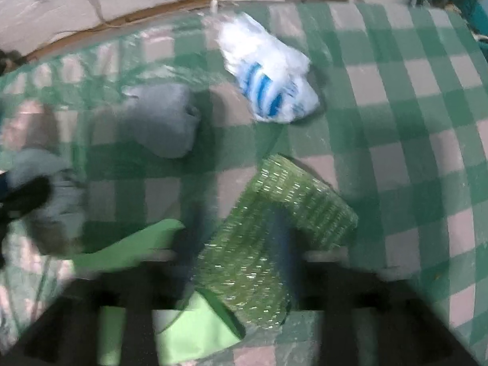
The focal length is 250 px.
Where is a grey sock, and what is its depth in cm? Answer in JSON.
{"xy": [161, 116], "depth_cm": 15.1}
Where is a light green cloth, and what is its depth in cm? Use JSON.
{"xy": [205, 328], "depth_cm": 13.8}
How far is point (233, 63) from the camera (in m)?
0.164
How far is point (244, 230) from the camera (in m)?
0.167
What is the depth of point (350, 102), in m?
0.182
